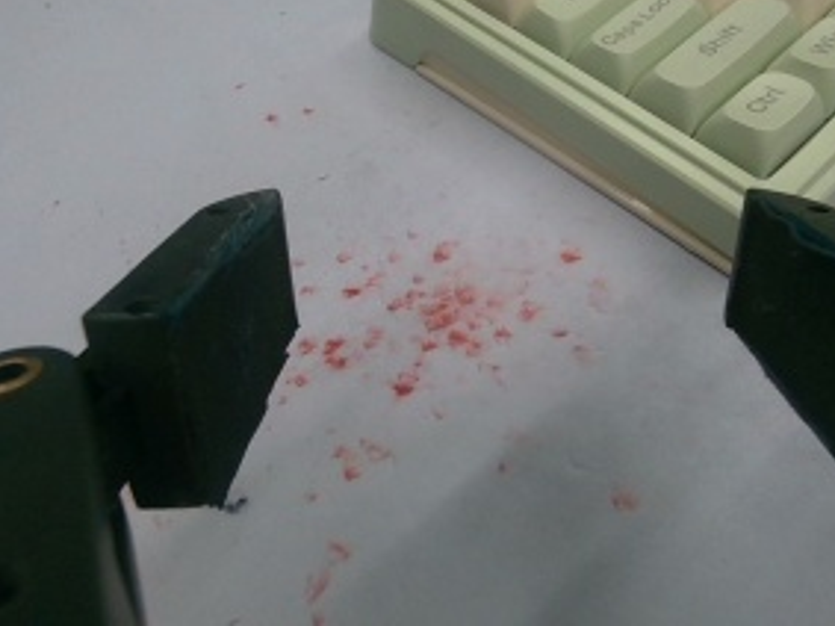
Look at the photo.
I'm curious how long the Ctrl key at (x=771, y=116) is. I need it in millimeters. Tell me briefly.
It's about 23 millimeters long.
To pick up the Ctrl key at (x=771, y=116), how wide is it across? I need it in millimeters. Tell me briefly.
My estimate is 16 millimeters.
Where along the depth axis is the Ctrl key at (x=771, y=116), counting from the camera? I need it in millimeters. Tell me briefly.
Close to 131 millimeters.
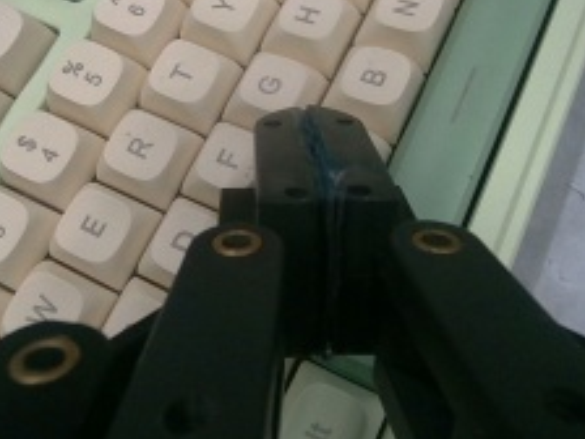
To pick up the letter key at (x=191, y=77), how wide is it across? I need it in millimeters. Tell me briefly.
My estimate is 16 millimeters.
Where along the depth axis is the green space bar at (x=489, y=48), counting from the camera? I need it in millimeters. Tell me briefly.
Close to 117 millimeters.
